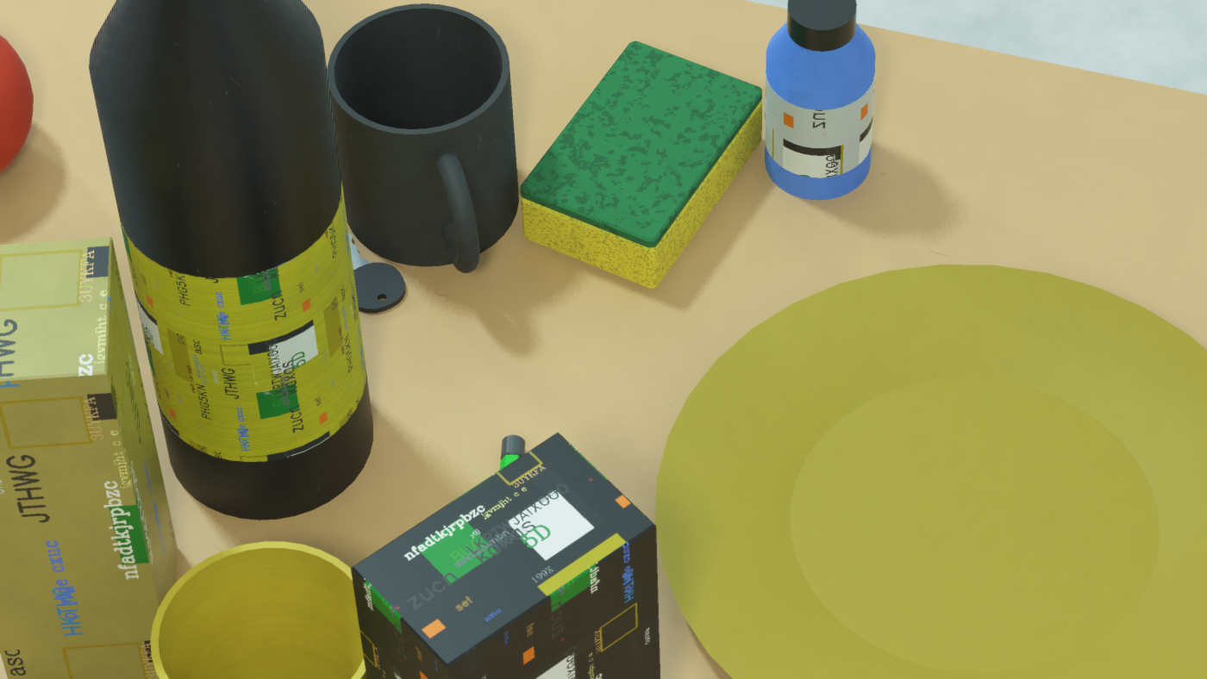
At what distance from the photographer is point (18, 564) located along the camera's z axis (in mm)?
1308

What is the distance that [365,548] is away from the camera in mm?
1413

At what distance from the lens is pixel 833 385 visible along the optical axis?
145.1 centimetres

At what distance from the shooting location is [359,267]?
59.39 inches

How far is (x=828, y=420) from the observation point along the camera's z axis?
4.734 ft

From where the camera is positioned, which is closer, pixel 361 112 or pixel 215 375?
pixel 215 375

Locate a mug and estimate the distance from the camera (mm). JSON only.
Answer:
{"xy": [432, 170], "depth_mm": 1464}

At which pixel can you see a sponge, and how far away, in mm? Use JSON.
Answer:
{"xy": [641, 164], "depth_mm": 1501}

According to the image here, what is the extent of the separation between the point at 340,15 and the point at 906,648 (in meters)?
0.446

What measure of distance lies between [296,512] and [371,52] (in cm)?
21.6

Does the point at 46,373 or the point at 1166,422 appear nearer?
the point at 46,373

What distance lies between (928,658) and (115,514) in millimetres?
331

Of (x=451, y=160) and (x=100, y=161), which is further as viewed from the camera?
(x=100, y=161)

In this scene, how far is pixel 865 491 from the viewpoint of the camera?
1.419 m

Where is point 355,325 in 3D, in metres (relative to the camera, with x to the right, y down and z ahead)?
(-0.101, -0.006, 1.385)

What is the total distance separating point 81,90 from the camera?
158.8cm

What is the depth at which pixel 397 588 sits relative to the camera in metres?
1.202

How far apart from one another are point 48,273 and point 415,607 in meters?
0.191

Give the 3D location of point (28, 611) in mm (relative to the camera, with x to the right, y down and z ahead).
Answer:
(-225, 107, 1332)
